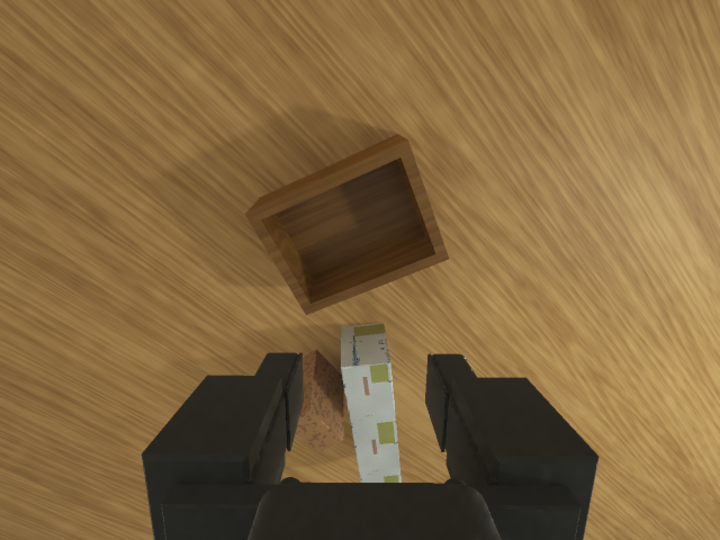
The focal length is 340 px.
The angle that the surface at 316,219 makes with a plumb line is 90 deg.
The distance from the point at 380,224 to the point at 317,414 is 5.9 in.
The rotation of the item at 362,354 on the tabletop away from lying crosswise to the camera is 84 deg.
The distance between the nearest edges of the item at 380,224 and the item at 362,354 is 1.8 in.
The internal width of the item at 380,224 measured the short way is 2.7 in.
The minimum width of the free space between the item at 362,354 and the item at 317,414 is 0.2 in.
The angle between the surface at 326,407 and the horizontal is 90 deg.
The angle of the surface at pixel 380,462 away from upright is 90 deg.
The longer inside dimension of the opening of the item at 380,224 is 3.7 in.
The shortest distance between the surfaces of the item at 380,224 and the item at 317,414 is 2.5 in.
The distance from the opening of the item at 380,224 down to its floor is 1.4 in.
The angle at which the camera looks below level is 64 deg.
